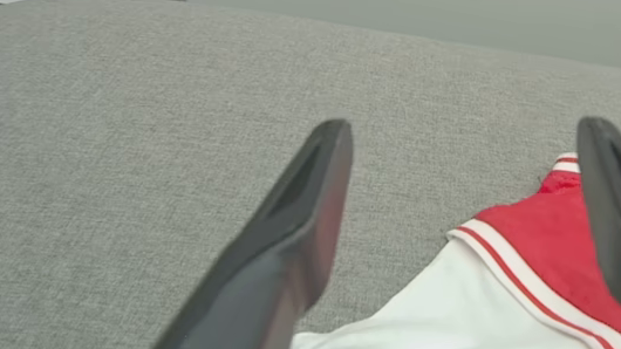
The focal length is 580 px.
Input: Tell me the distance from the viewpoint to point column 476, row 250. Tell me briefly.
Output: Its depth is about 10.1 in.
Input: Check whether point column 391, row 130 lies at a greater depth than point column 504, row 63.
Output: no
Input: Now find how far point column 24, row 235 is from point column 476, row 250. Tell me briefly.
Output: About 7.8 in apart.
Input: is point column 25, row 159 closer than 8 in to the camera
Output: no
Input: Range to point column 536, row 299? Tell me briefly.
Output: Its depth is about 9.3 in.
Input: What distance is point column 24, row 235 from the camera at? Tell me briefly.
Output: 11.1 in.
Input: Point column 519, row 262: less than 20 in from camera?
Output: yes
